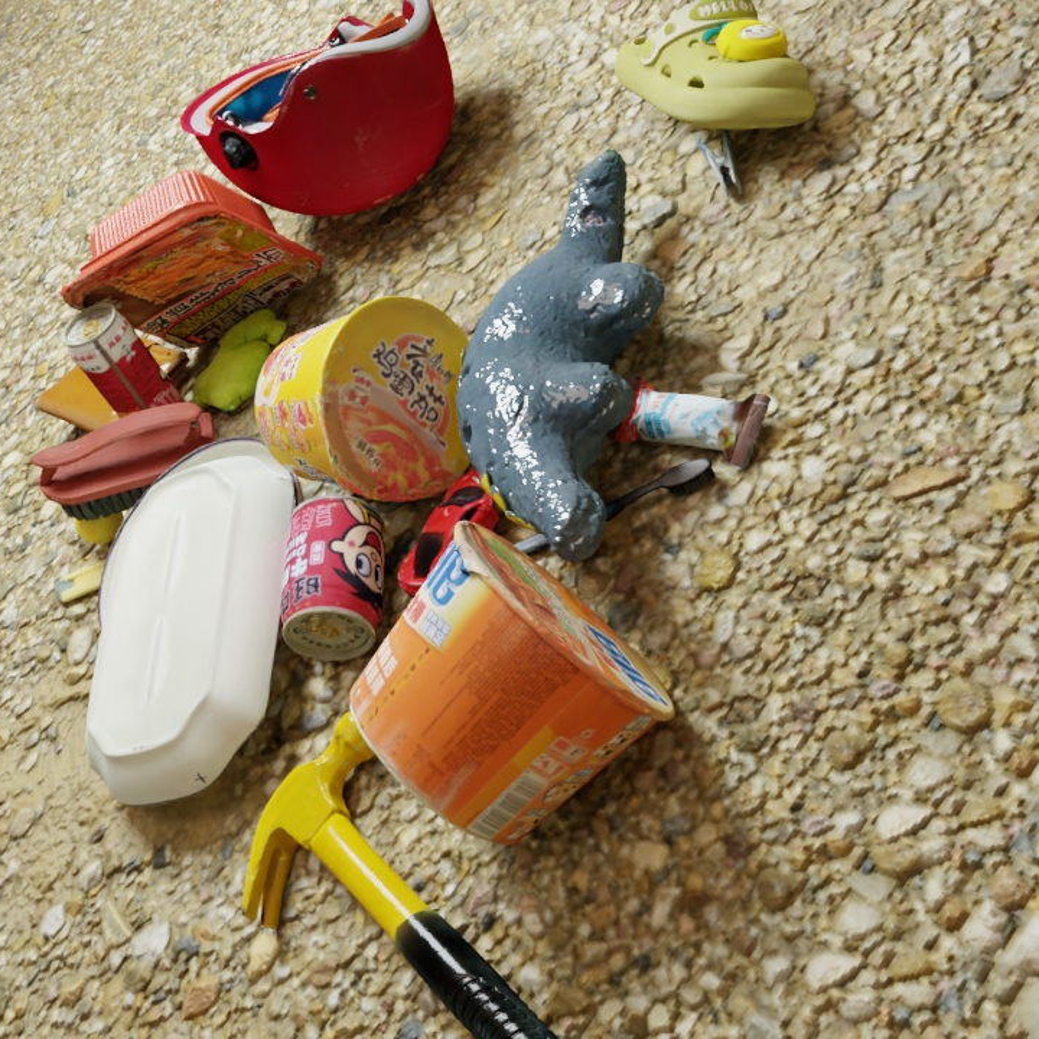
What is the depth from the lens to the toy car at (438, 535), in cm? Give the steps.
Edges: (397, 581), (490, 494)
Actual size across the line of sight ≈ 8.2 cm
Size in the image = √((490 − 397)² + (581 − 494)²) = 127 px
Focal length ≈ 1320 px
Distance = focal length × actual size / size in the image = 1320 × 8.2 / 127 = 85.2 cm
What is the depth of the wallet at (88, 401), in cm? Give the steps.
Edges: (56, 417), (171, 345)
Actual size across the line of sight ≈ 12.5 cm
Size in the image = √((171 − 56)² + (417 − 345)²) = 136 px
Distance = focal length × actual size / size in the image = 1320 × 12.5 / 136 = 121.3 cm
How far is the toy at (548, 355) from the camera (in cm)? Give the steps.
Edges: (608, 151), (514, 518)
Actual size across the line of sight ≈ 24.0 cm
Size in the image = √((608 − 514)² + (518 − 151)²) = 379 px
Distance = focal length × actual size / size in the image = 1320 × 24.0 / 379 = 83.6 cm
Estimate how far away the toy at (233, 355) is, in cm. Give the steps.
Edges: (272, 311), (211, 407)
Actual size across the line of sight ≈ 9.7 cm
Size in the image = √((272 − 211)² + (407 − 311)²) = 114 px
Distance = focal length × actual size / size in the image = 1320 × 9.7 / 114 = 112.3 cm
